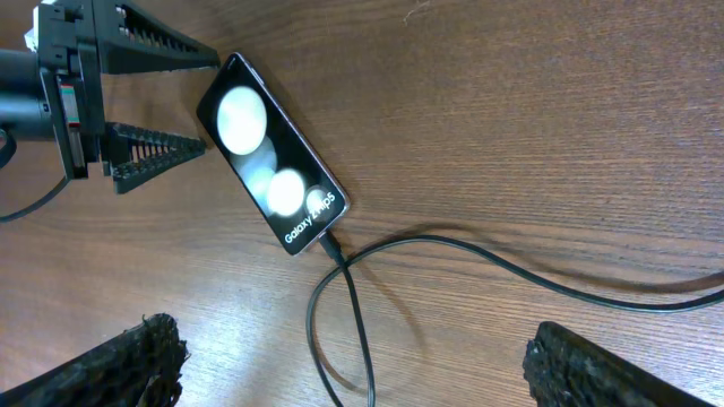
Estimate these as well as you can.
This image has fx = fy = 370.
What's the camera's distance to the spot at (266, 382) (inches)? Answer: 13.2 inches
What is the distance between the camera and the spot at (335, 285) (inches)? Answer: 11.4 inches
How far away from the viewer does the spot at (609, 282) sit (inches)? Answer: 8.0 inches
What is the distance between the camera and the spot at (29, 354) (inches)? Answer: 22.6 inches
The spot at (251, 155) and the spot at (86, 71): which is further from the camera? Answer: the spot at (251, 155)
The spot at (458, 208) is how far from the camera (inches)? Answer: 9.3 inches
